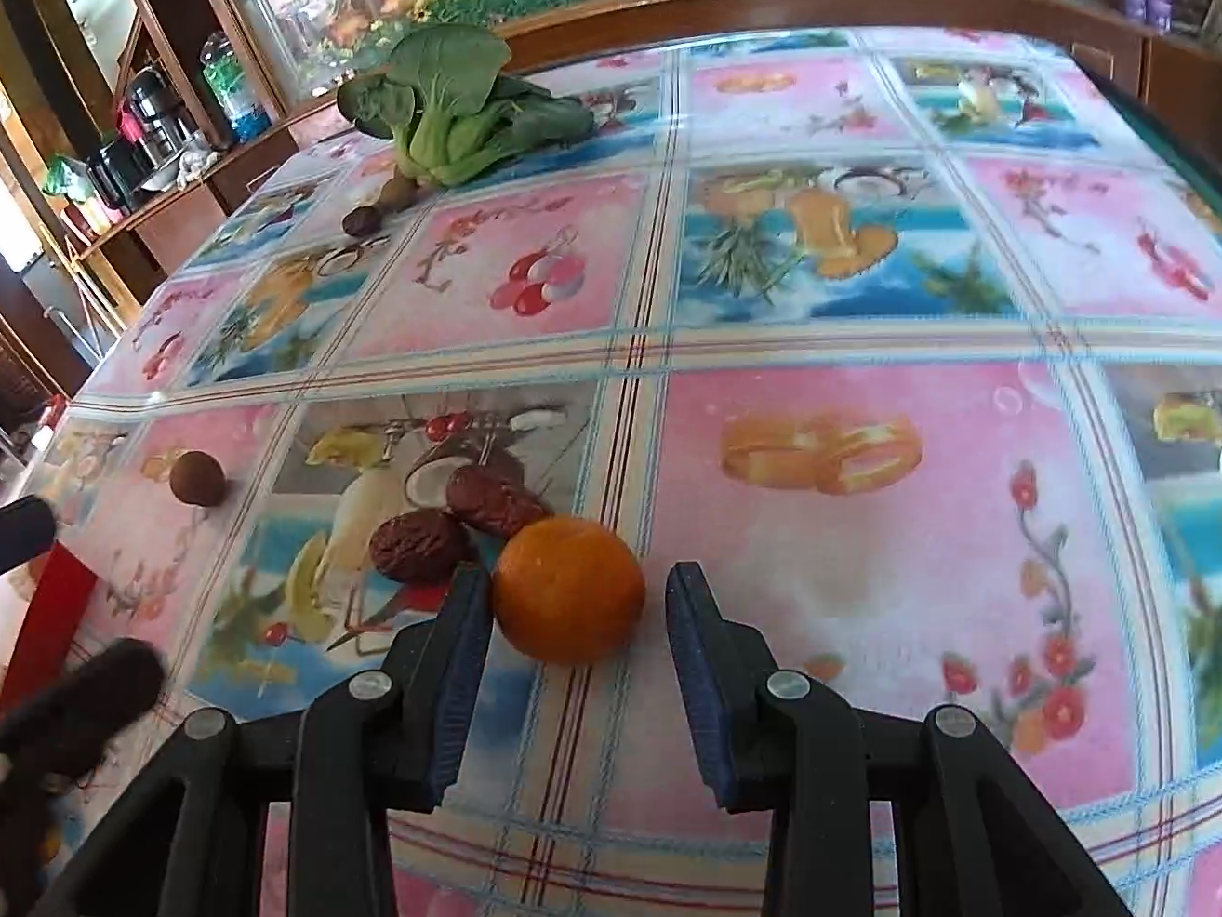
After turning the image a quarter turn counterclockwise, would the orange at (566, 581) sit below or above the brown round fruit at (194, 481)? above
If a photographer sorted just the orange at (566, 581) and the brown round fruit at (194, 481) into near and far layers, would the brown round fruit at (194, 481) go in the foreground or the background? the background
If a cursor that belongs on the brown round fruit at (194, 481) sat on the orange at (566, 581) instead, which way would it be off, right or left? right
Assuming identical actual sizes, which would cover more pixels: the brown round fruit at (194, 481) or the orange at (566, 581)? the orange
